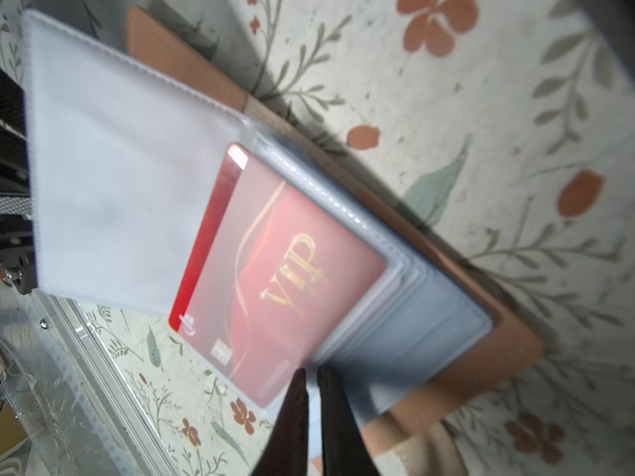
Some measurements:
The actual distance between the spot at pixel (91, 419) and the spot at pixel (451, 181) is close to 37.6cm.
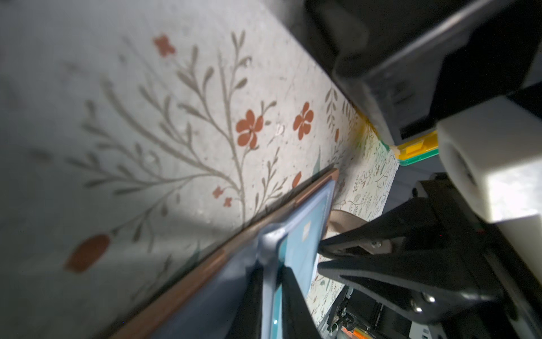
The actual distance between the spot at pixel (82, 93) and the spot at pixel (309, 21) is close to 7.5cm.
